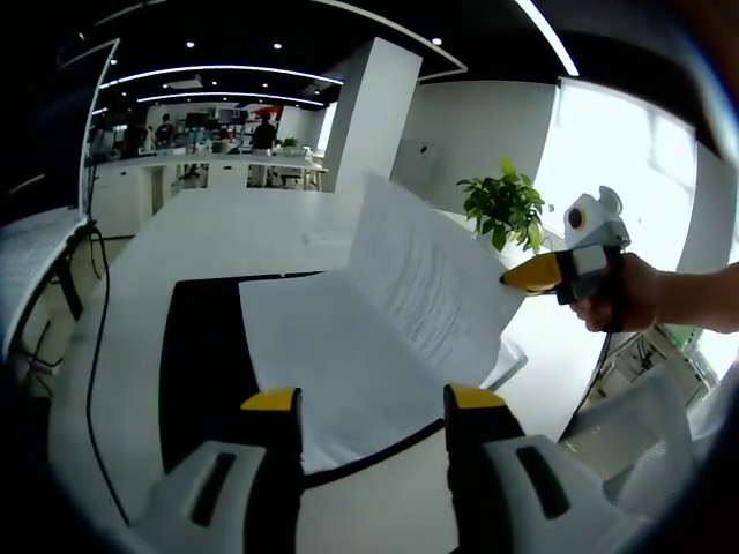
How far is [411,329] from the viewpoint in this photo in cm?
29.3

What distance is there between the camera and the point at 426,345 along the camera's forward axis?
27.5cm

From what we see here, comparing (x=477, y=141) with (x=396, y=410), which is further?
(x=477, y=141)

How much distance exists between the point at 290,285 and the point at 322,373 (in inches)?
6.69

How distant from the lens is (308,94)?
5154 millimetres

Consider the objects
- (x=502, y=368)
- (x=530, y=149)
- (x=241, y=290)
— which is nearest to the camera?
(x=502, y=368)

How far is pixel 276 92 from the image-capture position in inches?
187.50

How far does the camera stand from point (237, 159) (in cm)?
189.6

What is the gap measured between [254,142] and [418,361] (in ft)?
15.541

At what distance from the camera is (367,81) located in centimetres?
215.2

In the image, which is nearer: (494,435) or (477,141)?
(494,435)

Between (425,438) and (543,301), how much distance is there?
58.9cm

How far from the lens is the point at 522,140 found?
80.94 inches

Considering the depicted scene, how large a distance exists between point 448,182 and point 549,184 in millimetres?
1384

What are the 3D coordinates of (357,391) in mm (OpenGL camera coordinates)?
(-16, -116, -226)

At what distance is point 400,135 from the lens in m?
2.757

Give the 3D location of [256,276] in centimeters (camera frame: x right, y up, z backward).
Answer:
(-19.0, 0.1, -36.7)
